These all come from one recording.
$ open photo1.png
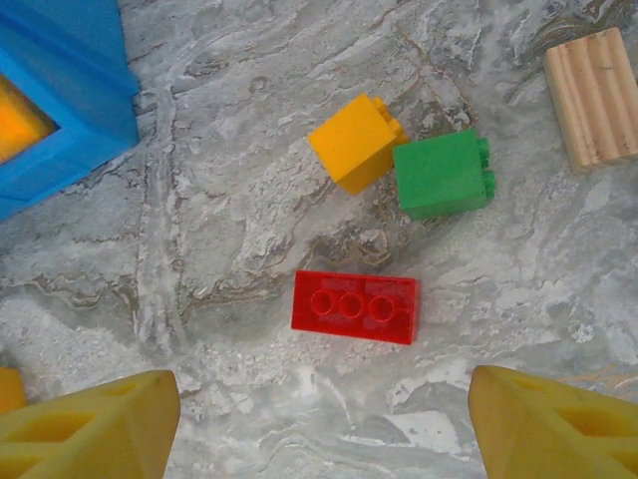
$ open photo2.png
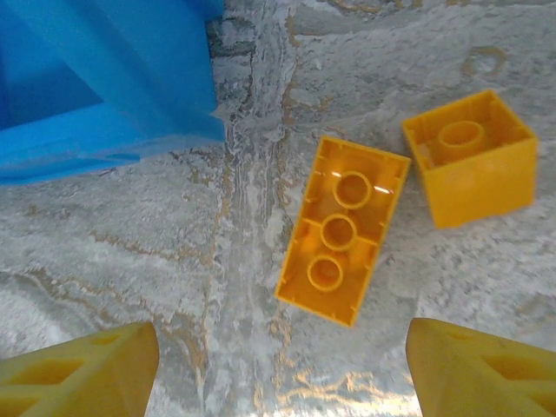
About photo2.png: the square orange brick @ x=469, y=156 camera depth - 4 in
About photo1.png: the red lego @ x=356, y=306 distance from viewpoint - 8 in
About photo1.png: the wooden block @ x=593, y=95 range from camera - 7 in
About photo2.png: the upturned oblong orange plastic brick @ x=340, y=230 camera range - 5 in
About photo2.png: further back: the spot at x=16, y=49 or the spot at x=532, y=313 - the spot at x=16, y=49
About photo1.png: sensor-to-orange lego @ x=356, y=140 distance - 8 in
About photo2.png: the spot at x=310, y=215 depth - 5 in
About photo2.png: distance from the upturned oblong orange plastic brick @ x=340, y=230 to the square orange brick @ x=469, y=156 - 2 in
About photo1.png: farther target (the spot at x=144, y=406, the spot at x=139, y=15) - the spot at x=139, y=15
